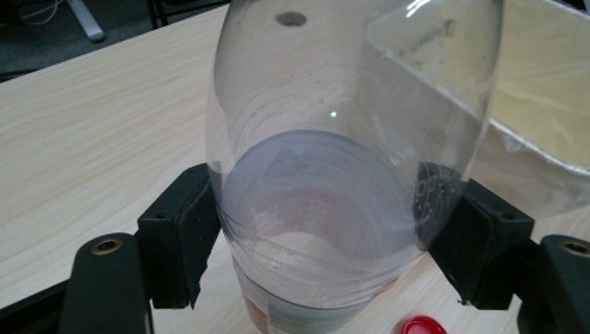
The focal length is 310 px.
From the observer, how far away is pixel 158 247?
0.069 metres

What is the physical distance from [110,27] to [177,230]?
1836 millimetres

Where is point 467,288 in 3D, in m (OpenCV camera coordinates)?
(0.043, 0.030, 0.076)

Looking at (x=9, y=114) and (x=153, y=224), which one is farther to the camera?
(x=9, y=114)

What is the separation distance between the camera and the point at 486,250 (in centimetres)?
7.1

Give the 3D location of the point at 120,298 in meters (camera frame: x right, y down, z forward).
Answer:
(-0.030, 0.022, 0.051)

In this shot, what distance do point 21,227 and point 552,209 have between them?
37.9 cm

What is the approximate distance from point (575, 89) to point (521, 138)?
0.155 metres

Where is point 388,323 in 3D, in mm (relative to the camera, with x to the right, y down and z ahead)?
(70, 117, 228)

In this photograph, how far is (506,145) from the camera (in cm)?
14.9

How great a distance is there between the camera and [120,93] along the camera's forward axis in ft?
1.170

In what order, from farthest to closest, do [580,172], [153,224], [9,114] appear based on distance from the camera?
[9,114], [580,172], [153,224]

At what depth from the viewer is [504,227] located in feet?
0.223

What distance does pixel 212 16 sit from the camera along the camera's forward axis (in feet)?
1.528

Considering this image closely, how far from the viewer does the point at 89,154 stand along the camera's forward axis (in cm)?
30.4

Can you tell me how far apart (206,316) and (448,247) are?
0.197 m

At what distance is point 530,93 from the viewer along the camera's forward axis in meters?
0.267

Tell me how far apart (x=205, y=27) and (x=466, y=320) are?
46.7 cm

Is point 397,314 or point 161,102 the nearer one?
point 397,314

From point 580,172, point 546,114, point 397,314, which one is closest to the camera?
point 580,172

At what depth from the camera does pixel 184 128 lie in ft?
1.082

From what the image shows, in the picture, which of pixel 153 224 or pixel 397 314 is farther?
pixel 397 314

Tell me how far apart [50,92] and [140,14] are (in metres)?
1.515
